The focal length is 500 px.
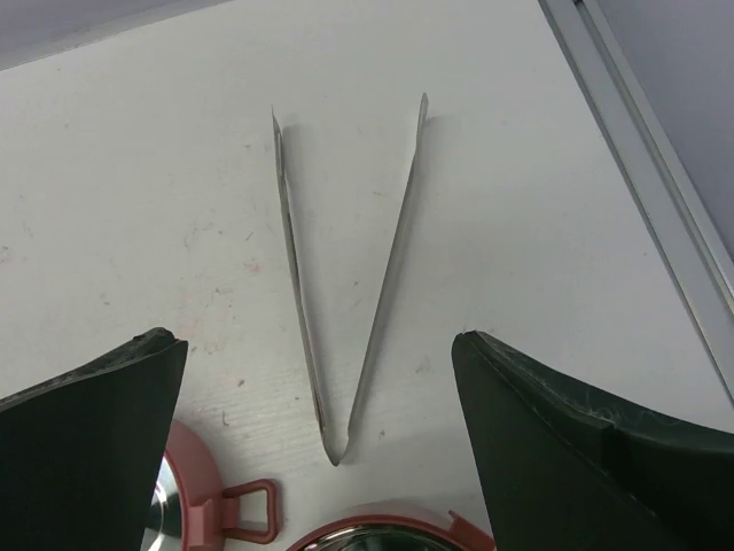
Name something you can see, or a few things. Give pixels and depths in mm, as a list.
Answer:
- raised rail (694,229): 380 mm

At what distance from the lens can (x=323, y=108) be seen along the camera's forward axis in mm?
426

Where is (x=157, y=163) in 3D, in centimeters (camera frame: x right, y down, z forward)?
(-18.3, -9.8, 42.1)

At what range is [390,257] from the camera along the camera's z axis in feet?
1.25

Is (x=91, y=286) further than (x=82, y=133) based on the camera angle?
No

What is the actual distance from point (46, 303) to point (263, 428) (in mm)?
212

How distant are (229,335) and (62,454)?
0.970 feet

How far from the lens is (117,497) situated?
0.10m

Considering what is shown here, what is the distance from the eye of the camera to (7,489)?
0.06 metres

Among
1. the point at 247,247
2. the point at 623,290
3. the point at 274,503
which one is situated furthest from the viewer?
the point at 247,247

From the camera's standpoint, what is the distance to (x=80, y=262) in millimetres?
396

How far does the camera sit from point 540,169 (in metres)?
0.40

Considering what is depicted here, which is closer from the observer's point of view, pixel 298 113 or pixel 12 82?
pixel 298 113

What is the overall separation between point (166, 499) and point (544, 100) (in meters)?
0.40

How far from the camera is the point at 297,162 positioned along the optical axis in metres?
0.41

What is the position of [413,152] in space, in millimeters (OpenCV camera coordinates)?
(37, -100, 407)

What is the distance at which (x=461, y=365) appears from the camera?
145 millimetres

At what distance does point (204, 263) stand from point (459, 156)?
220mm
